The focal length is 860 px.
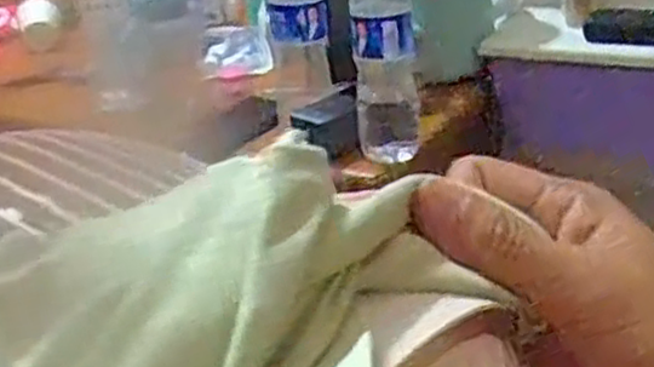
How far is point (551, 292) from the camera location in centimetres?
26.2

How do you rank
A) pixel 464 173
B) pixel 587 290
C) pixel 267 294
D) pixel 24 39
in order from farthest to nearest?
pixel 24 39
pixel 464 173
pixel 587 290
pixel 267 294

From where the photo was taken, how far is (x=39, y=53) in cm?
124.2

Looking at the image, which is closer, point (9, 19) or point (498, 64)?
point (498, 64)

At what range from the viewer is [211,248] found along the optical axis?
0.190m

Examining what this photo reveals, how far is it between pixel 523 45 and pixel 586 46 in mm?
91

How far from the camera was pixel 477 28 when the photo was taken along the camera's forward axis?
3.295 ft

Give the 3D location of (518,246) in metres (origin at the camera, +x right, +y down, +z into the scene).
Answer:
(0.058, 0.019, 0.257)

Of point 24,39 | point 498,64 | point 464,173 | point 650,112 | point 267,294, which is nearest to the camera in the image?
point 267,294

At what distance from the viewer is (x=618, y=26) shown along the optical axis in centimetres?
96.6

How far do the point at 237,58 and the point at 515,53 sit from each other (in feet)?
1.198

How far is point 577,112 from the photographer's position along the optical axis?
1.033 meters

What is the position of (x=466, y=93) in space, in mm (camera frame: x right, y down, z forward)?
(165, -106, 999)

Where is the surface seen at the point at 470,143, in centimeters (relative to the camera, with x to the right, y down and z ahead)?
(16.6, -4.6, 98.4)

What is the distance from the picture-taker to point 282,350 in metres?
0.186

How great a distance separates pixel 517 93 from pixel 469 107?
0.119 meters

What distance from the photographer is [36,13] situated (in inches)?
51.37

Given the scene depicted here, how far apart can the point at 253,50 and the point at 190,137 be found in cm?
16.5

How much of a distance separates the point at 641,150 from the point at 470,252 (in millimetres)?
790

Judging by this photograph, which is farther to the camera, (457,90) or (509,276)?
(457,90)

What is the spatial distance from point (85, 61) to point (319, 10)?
402mm

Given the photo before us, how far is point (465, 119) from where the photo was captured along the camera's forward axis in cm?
99.0

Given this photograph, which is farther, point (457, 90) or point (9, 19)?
point (9, 19)
